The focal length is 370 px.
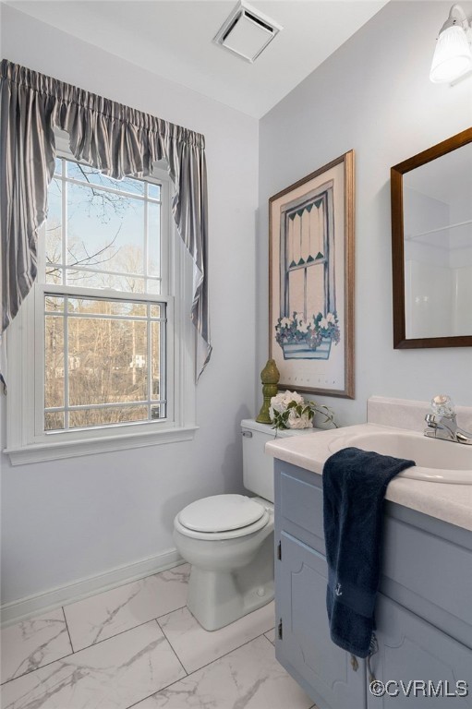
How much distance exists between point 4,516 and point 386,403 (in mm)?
1682

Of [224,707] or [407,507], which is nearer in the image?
[407,507]

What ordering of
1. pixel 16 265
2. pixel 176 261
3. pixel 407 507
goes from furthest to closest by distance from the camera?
pixel 176 261 > pixel 16 265 > pixel 407 507

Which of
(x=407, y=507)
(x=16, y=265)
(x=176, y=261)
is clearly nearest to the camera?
(x=407, y=507)

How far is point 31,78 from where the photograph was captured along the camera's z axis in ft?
5.15

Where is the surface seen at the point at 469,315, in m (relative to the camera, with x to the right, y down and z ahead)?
(0.79, -0.13, 1.24)

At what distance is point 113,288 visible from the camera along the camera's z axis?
1.93 m

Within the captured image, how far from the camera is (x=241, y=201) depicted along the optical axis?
7.45 ft

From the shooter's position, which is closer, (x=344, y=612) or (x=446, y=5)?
(x=344, y=612)

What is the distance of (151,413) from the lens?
2053 mm

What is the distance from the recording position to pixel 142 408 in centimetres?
203

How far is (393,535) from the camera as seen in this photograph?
0.86 metres

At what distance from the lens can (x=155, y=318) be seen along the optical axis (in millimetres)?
2043

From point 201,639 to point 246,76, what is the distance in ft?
8.85

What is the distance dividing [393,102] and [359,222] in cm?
48

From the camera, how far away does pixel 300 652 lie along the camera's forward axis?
1.17m

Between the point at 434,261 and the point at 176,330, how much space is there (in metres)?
1.29

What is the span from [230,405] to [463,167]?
1588mm

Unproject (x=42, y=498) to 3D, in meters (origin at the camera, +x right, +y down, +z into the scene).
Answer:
(-0.87, 0.65, 1.66)

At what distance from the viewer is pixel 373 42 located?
1.60m

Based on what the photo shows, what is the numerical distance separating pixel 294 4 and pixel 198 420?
1993mm

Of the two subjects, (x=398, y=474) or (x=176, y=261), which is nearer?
(x=398, y=474)

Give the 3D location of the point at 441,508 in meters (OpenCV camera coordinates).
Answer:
(0.41, 0.31, 0.74)
